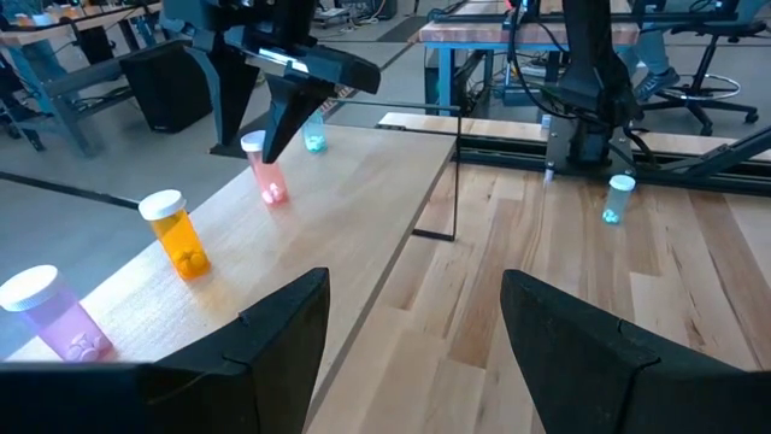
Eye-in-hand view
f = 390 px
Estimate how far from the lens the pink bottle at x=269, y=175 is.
33.6 centimetres

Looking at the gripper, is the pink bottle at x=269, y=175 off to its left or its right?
Left

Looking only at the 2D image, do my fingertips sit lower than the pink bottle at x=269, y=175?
Yes

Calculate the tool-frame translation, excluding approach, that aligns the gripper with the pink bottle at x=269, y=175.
Left by 11.3 centimetres; down by 2.3 centimetres

